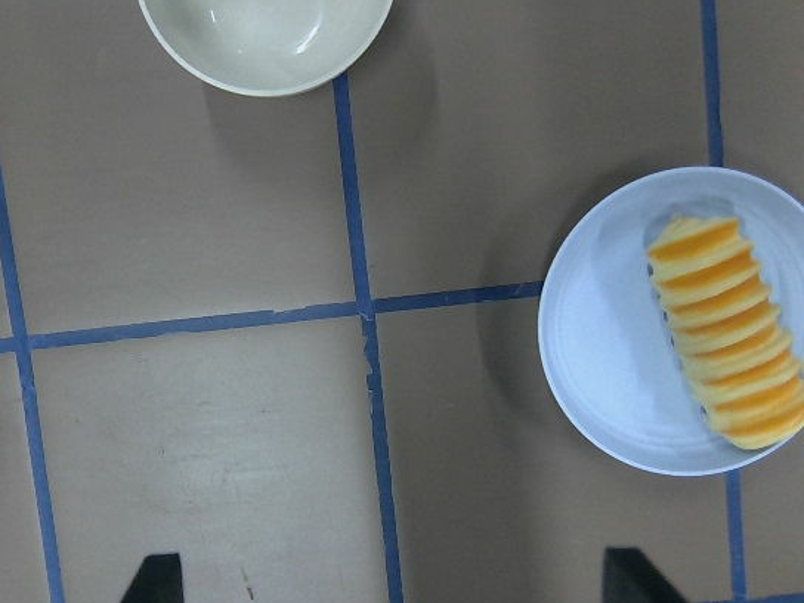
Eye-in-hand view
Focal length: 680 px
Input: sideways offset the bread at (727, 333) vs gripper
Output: right 23.1 centimetres
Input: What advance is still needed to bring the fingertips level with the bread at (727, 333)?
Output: ~26.6 centimetres
